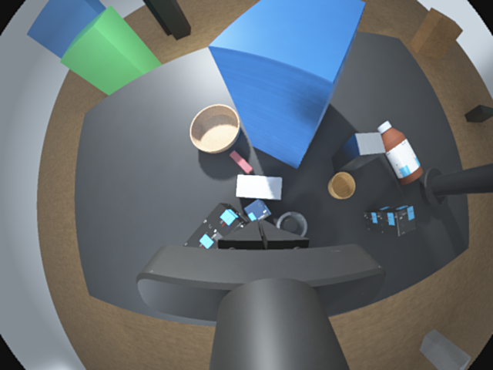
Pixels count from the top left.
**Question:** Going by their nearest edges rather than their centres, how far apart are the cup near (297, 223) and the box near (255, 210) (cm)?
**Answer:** 1.6

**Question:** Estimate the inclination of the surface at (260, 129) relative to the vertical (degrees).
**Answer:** 0

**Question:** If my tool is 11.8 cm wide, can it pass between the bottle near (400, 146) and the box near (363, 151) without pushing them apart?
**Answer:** no

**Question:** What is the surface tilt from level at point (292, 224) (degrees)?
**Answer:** 1

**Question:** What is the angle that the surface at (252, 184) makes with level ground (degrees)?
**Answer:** 0

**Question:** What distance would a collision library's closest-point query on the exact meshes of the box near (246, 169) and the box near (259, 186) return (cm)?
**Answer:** 0.6

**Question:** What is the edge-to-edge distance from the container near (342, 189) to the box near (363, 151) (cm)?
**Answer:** 0.6

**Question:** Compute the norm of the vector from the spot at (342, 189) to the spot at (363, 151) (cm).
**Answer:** 11.7

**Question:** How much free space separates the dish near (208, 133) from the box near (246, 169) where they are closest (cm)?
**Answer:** 1.0

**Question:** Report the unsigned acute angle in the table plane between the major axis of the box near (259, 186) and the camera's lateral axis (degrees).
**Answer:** 5

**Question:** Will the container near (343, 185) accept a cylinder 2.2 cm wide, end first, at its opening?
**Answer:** yes

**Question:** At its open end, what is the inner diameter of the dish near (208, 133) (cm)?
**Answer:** 9.6

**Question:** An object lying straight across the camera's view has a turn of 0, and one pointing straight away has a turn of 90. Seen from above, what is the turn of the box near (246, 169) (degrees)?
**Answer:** 48

